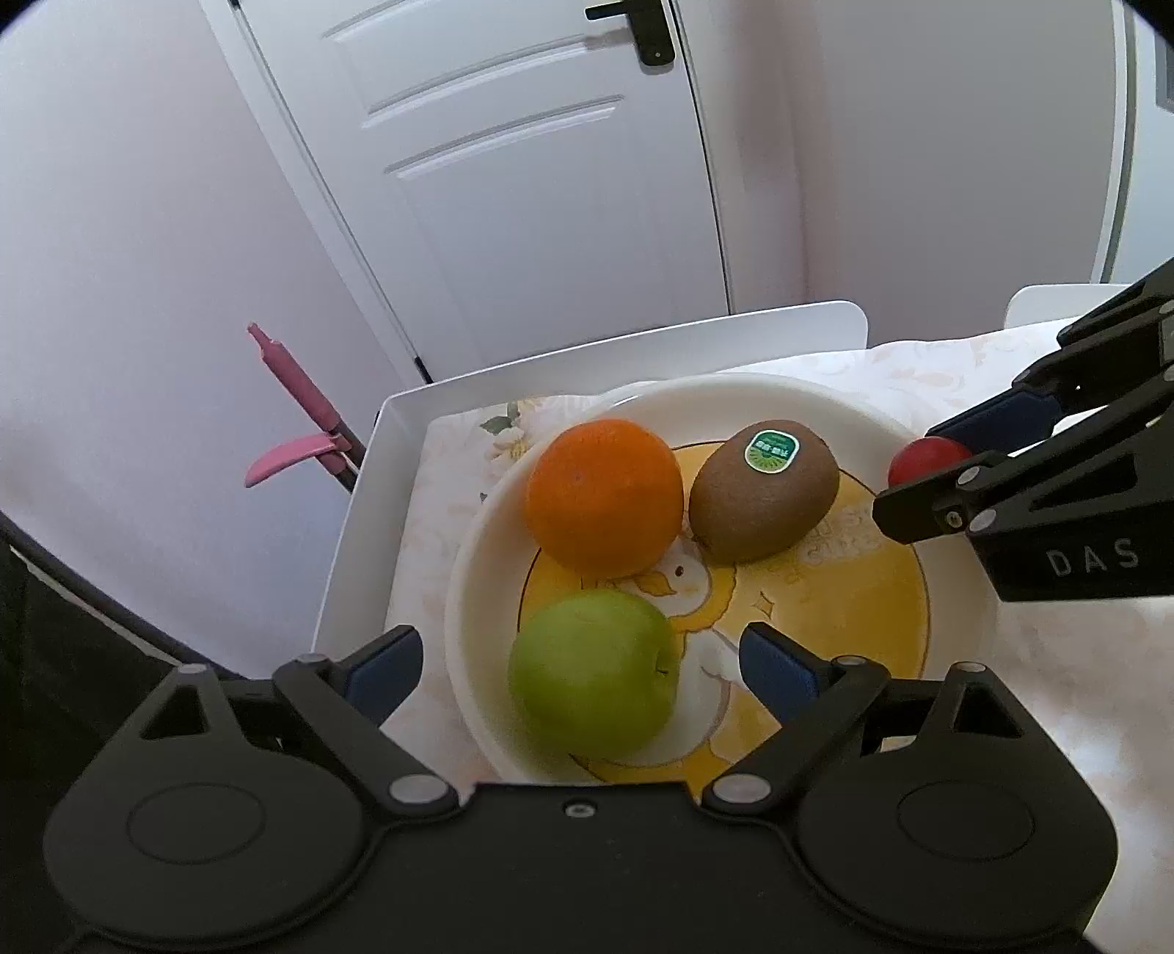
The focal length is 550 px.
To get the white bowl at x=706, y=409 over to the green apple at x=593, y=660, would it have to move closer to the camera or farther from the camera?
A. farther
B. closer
B.
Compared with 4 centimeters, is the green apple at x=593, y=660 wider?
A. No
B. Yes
B.
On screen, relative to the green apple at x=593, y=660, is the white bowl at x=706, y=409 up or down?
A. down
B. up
B.
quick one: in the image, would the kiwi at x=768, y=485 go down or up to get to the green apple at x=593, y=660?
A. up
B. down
B.
